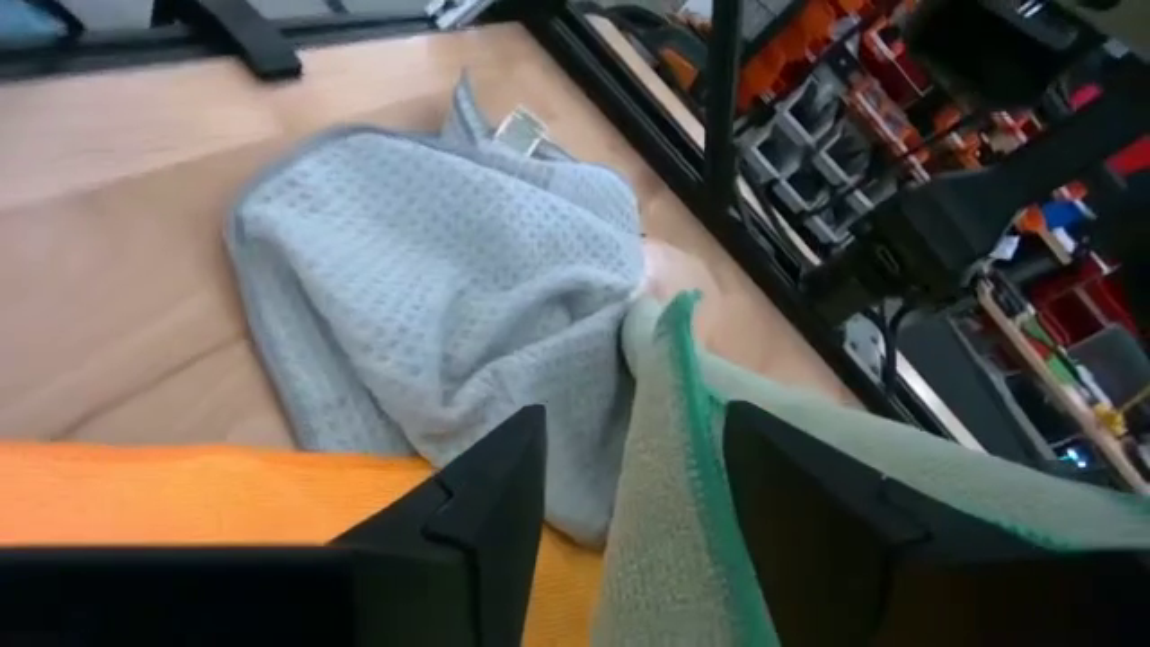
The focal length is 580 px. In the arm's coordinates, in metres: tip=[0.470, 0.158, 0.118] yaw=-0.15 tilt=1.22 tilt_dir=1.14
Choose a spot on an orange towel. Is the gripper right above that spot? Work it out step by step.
Orange towel: at (90, 495)
Going straight down, the gripper lands at: (369, 603)
Error right in the image ≈ -0.080 m
Error up in the image ≈ 0.006 m
Image right, in the arm's axes = (cos(yaw), sin(yaw)) = (cos(-0.15), sin(-0.15)) = (0.989, -0.149)
Image up, in the arm's axes = (-sin(yaw), cos(yaw)) = (0.149, 0.989)
Move = error right × image right + error up × image up = -0.080 × (0.989, -0.149) + 0.006 × (0.149, 0.989) = (-0.078, 0.018) m
Target = tip + move = (0.470, 0.158) + (-0.078, 0.018) = (0.392, 0.176) m
Distance to move = √((-0.078)² + 0.018²) = 0.080 m
Lined up (within 0.02 m)? 0.080 ≥ 0.02, so no
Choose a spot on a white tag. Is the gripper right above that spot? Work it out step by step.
White tag: at (521, 132)
Going straight down, the gripper lands at: (369, 603)
Error right in the image ≈ 0.014 m
Error up in the image ≈ 0.266 m
Image right, in the arm's axes = (cos(yaw), sin(yaw)) = (cos(-0.15), sin(-0.15)) = (0.989, -0.149)
Image up, in the arm's axes = (-sin(yaw), cos(yaw)) = (0.149, 0.989)
Move = error right × image right + error up × image up = 0.014 × (0.989, -0.149) + 0.266 × (0.149, 0.989) = (0.053, 0.261) m
Target = tip + move = (0.470, 0.158) + (0.053, 0.261) = (0.523, 0.419) m
Distance to move = √(0.053² + 0.261²) = 0.266 m
Lined up (within 0.02 m)? 0.266 ≥ 0.02, so no
